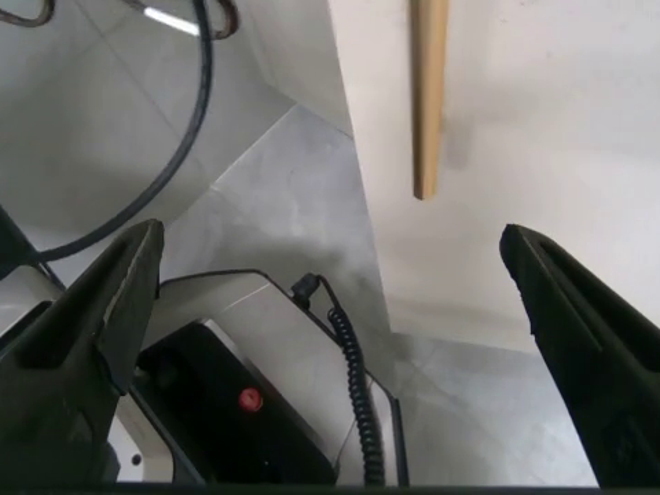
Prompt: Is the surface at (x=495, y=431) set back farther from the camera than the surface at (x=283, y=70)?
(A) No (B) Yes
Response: A

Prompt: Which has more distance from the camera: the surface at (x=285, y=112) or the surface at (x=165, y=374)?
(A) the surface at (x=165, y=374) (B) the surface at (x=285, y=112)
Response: B

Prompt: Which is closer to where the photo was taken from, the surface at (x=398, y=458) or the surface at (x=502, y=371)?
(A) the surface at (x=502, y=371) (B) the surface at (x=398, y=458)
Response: B

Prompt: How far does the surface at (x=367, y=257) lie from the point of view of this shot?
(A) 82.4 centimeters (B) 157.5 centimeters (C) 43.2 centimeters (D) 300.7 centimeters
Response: A

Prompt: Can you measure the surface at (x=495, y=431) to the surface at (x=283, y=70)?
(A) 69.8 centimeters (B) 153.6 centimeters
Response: A

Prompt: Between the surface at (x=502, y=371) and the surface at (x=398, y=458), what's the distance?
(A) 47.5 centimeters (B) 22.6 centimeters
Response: B

